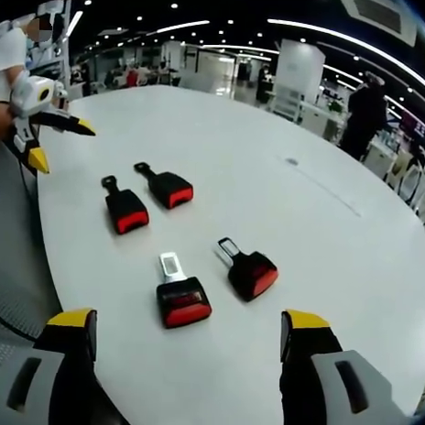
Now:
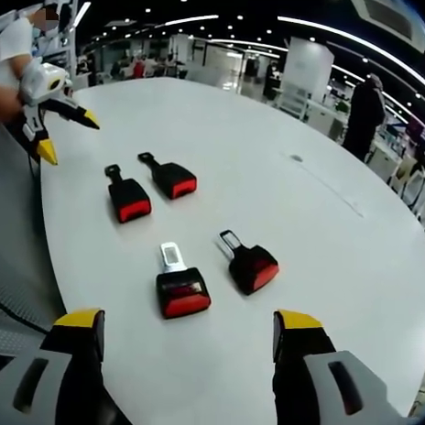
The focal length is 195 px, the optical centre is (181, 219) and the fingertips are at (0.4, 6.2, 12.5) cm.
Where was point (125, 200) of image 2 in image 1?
[122, 211]
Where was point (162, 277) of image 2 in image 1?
[162, 288]
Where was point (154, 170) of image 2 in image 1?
[150, 180]
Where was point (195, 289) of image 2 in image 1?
[196, 299]
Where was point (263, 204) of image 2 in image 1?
[259, 210]
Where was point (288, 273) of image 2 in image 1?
[287, 276]
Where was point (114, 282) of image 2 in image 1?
[114, 294]
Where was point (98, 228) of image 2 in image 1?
[96, 240]
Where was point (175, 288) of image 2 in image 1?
[176, 298]
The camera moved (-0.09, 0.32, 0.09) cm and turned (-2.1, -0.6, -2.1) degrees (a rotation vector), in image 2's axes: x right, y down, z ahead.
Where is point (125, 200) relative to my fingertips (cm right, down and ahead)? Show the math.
In image 1: (122, 211)
Lens distortion: small
With the camera's turn undone = (122, 211) rotated by (2.1, 0.6, 2.1) degrees = (125, 202)
Parallax in y = 202 - 200 = 2 px, too small to triangulate
Estimated depth: about 25.9 cm
Right of the camera: about -7.8 cm
Down from the camera: about -2.6 cm
From the fingertips = (right, down, depth) - fingertips = (-7.8, -2.6, 25.9) - (0.4, 6.2, 12.5) = (-8.2, -8.8, 13.4) cm
Between the fingers? no
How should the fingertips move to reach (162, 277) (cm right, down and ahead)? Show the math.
In image 1: (162, 288)
Lens distortion: small
With the camera's turn undone = (162, 288) rotated by (2.1, 0.6, 2.1) degrees = (162, 279)
Parallax in y = 279 - 277 = 2 px, too small to triangulate
Estimated depth: about 19.9 cm
Right of the camera: about -2.0 cm
Down from the camera: about 6.2 cm
From the fingertips = (right, down, depth) - fingertips = (-2.0, 6.2, 19.9) - (0.4, 6.2, 12.5) = (-2.4, 0.0, 7.4) cm
Between the fingers? no
